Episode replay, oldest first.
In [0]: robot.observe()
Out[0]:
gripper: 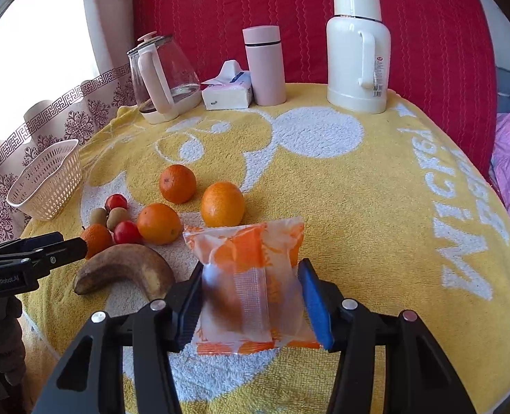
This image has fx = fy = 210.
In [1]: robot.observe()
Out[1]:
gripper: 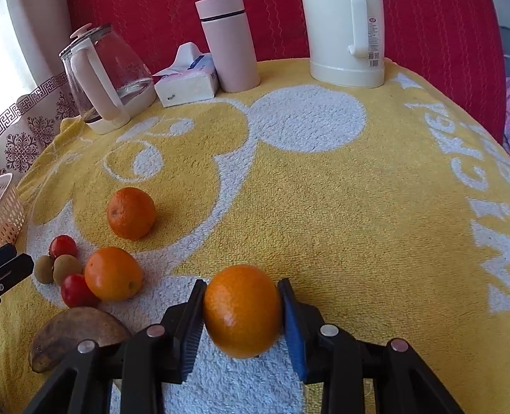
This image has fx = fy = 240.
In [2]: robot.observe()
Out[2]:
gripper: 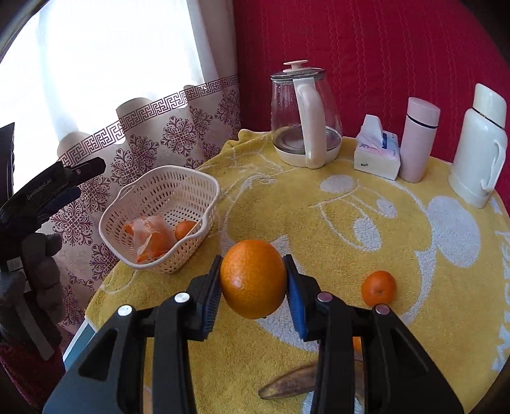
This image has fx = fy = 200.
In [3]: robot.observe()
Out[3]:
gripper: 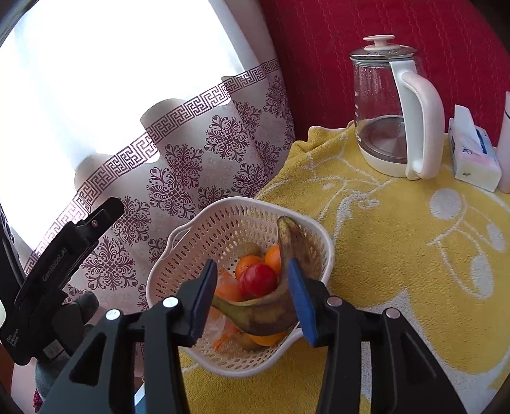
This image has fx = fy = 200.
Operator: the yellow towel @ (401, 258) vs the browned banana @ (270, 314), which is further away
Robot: the yellow towel
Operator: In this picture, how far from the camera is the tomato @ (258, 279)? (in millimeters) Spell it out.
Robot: one hundred eighty-one millimetres
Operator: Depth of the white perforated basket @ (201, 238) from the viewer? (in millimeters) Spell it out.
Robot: two hundred forty millimetres
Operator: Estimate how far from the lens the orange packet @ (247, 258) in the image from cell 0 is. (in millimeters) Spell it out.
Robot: one hundred four millimetres
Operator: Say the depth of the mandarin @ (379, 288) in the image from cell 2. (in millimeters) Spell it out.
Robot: one hundred fifty-two millimetres
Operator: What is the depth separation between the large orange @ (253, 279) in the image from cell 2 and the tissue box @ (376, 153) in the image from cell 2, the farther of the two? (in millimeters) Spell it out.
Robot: two hundred four millimetres
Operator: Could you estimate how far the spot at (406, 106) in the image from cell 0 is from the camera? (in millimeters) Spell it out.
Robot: three hundred twenty-six millimetres
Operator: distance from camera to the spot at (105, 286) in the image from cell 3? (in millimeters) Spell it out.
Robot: three hundred ten millimetres
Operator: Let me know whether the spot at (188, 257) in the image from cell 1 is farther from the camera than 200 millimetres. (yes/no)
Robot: no
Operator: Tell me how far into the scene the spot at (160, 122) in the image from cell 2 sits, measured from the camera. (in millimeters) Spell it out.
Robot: five hundred thirty-three millimetres
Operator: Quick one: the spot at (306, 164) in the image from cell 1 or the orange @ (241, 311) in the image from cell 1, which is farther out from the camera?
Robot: the spot at (306, 164) in the image from cell 1
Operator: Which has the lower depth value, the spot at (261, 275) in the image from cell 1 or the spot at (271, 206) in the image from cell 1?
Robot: the spot at (261, 275) in the image from cell 1
